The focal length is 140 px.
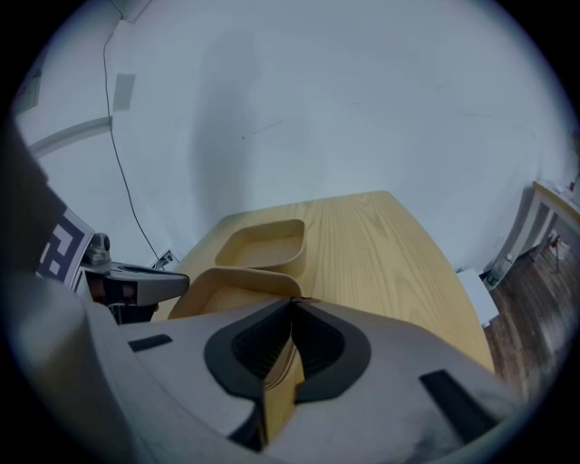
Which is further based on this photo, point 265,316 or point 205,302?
point 205,302

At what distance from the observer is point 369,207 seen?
0.303 meters

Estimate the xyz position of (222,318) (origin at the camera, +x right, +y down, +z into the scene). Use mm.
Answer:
(-40, 52, 67)

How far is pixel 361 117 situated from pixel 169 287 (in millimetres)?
509

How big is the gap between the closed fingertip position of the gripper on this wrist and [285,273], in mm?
80

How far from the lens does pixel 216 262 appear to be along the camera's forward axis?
0.739 ft

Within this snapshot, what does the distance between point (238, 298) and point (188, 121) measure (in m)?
0.572

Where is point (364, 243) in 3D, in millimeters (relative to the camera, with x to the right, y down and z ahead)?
(128, 23, 220)

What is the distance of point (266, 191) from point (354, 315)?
0.425m

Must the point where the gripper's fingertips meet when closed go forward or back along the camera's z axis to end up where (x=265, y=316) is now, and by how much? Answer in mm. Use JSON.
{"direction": "back", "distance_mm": 32}

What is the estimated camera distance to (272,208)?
451 mm

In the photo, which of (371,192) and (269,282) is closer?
(269,282)

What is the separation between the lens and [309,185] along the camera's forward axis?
0.397 m

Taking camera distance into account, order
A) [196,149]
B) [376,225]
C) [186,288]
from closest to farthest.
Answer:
[186,288] < [376,225] < [196,149]

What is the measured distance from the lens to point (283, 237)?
0.285m

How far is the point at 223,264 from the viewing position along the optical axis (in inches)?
9.47

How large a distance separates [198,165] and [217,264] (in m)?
0.417

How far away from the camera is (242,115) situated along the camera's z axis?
312mm

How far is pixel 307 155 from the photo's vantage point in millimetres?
349

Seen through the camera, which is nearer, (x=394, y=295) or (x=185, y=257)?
(x=394, y=295)

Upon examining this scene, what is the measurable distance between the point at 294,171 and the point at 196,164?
0.375 metres

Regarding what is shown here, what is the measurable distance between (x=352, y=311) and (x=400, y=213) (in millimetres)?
281

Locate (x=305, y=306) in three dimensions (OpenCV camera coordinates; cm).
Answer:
(1.0, 5.4, 8.9)

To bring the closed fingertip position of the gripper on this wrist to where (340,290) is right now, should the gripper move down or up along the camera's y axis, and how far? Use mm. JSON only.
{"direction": "down", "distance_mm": 27}

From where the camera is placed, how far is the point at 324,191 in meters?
0.398

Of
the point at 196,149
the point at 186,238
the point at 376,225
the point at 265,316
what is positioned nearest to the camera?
the point at 265,316

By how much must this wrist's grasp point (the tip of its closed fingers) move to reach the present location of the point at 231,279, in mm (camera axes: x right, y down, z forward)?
(-80, 20, 77)
